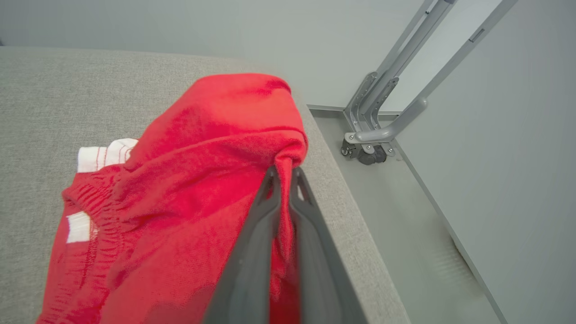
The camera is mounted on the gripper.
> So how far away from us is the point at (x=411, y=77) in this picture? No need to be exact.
Its depth is about 78 cm.
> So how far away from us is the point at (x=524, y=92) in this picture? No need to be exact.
Its depth is about 46 cm.
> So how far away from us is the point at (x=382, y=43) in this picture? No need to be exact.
Its depth is about 65 cm.
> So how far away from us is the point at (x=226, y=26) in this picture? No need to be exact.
Its depth is about 51 cm.
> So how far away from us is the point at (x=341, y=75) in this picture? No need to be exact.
Its depth is about 71 cm.
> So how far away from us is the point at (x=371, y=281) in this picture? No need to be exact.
Its depth is about 18 cm.
